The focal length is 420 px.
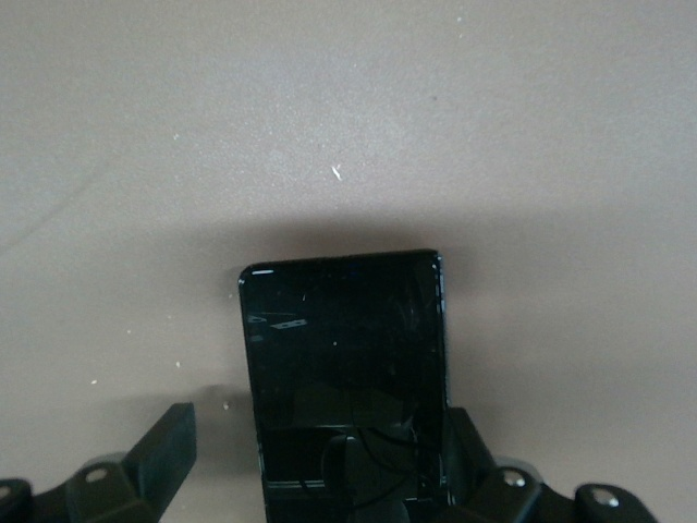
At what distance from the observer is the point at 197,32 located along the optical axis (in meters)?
0.143

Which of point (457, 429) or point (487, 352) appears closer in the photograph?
point (457, 429)

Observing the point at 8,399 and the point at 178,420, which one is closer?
the point at 178,420

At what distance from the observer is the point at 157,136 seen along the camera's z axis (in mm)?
149

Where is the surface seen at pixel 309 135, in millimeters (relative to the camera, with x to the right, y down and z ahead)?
(-15, -45, 148)

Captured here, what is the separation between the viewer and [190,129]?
148 millimetres

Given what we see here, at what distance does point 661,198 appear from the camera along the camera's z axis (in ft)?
0.489

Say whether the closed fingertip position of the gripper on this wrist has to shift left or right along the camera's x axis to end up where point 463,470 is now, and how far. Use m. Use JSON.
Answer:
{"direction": "right", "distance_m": 0.043}

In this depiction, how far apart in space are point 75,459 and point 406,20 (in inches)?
8.19

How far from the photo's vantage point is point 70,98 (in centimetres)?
14.7

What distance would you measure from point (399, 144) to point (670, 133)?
0.311ft

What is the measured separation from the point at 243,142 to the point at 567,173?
4.54 inches

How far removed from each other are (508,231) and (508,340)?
0.134 ft

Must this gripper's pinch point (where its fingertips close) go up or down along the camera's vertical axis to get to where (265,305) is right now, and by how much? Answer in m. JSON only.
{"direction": "up", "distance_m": 0.045}

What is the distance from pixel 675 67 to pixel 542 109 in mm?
46

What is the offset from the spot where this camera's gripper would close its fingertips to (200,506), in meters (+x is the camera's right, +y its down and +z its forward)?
(-0.050, 0.039, 0.006)

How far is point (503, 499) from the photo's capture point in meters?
0.097

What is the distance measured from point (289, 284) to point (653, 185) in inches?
5.26

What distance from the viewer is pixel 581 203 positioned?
15.0cm

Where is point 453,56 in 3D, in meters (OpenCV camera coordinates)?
(0.035, -0.071, 0.143)

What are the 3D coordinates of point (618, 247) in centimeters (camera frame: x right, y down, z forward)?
(9.7, -0.6, 15.2)

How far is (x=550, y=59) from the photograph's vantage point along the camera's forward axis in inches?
5.63

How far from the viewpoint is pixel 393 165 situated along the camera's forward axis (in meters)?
0.149

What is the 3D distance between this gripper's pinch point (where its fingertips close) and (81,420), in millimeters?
96
